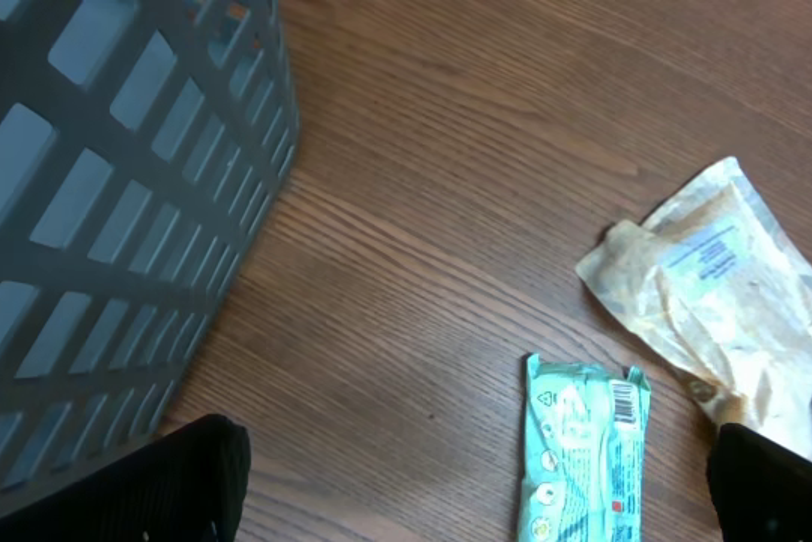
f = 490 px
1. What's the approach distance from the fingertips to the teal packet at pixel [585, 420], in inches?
6.1 inches
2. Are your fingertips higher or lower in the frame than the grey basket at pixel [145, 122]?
Lower
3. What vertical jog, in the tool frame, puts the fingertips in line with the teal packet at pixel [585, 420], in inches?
Down by 5.4 inches
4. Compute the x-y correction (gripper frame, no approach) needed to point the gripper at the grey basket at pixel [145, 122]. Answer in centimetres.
Left by 9.5 centimetres, then up by 4.9 centimetres
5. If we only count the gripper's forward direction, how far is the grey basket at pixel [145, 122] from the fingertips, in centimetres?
7.6 centimetres
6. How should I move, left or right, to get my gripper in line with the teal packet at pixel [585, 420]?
Right
